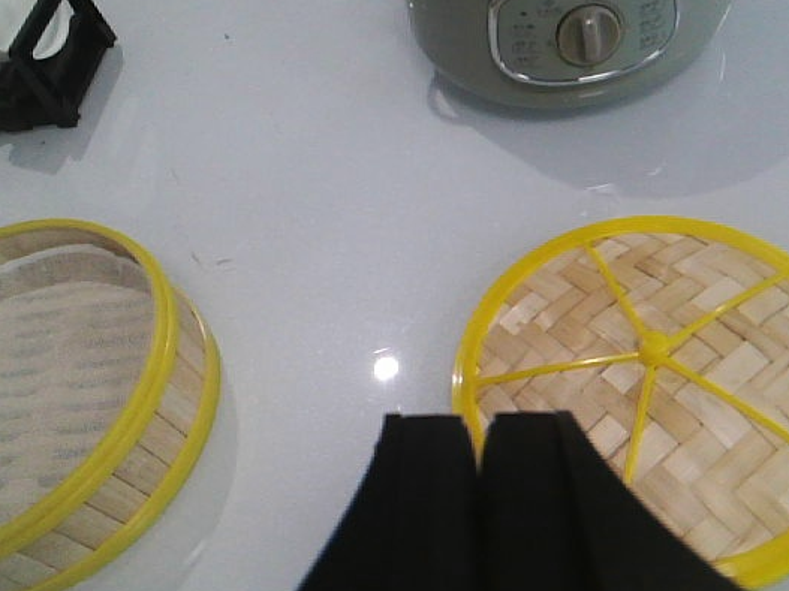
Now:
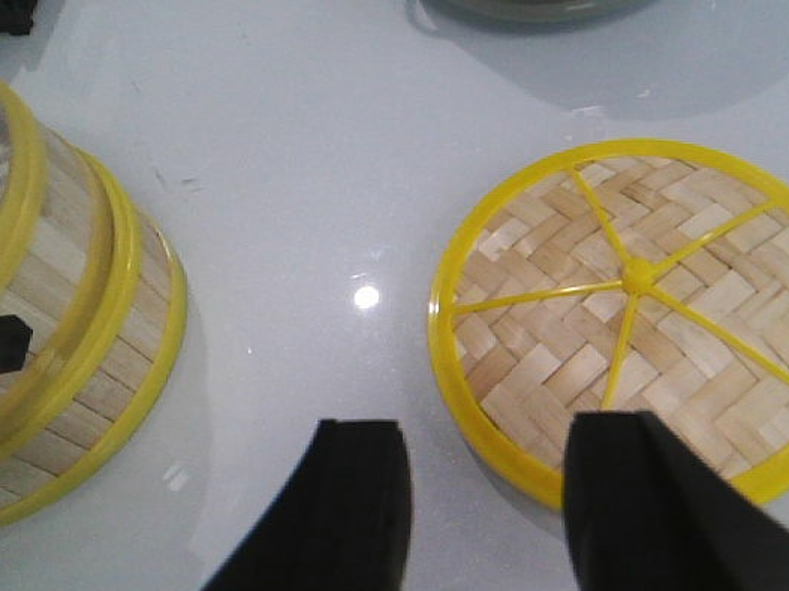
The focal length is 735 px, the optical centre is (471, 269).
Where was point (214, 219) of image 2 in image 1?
[247, 297]
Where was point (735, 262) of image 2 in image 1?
[749, 334]
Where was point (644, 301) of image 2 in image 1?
[661, 372]
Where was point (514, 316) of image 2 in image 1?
[535, 388]
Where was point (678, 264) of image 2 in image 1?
[693, 335]
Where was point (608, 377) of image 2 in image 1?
[629, 448]
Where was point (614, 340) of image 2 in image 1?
[633, 410]
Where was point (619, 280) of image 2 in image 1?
[635, 352]
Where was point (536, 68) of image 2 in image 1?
[551, 150]
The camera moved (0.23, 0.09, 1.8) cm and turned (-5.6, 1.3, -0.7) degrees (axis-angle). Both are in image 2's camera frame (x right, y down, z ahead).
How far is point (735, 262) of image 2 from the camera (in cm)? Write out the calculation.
In image 1: (749, 334)
Lens distortion: small
With the camera's turn undone = (749, 334) rotated by (5.6, -1.3, 0.7) degrees = (729, 265)
Parallax in x = 729 - 735 = -6 px, too small to triangulate
Depth by eye ≈ 37.1 cm
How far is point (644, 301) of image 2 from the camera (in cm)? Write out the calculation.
In image 1: (661, 372)
Lens distortion: small
With the camera's turn undone = (661, 372) rotated by (5.6, -1.3, 0.7) degrees = (641, 301)
Parallax in x = 641 - 644 = -3 px, too small to triangulate
Depth by eye ≈ 35.9 cm
